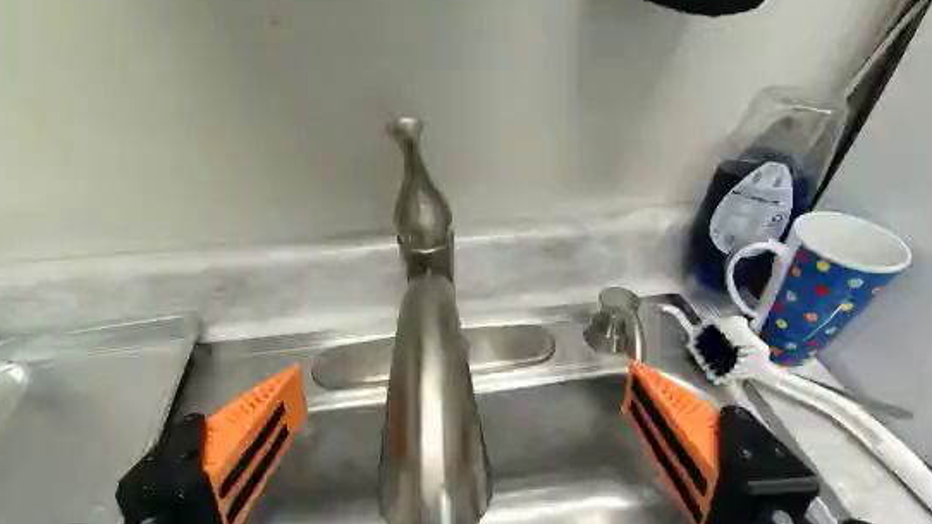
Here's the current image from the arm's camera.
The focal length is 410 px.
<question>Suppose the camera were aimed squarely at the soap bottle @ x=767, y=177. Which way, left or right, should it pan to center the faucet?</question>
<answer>left</answer>
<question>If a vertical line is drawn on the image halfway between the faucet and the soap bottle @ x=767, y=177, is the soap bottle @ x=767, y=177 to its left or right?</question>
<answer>right</answer>
